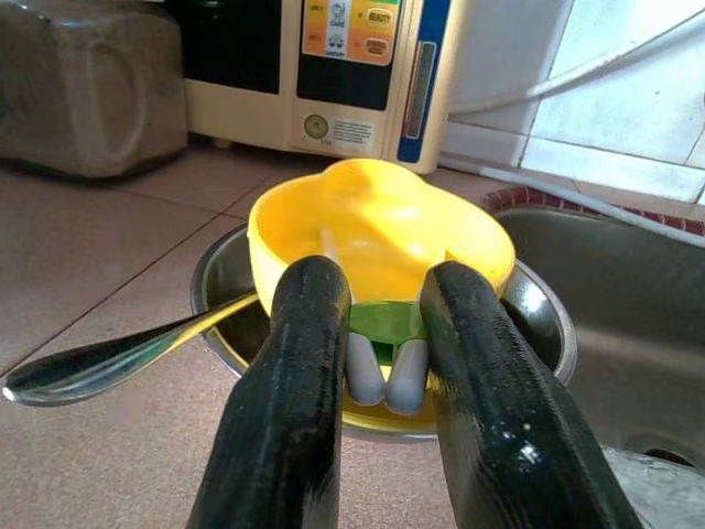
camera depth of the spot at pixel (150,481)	13.6 centimeters
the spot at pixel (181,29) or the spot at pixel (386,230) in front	the spot at pixel (386,230)
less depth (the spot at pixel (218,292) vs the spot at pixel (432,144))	the spot at pixel (218,292)
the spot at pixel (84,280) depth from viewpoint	21.9 centimeters
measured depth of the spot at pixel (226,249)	20.0 centimeters
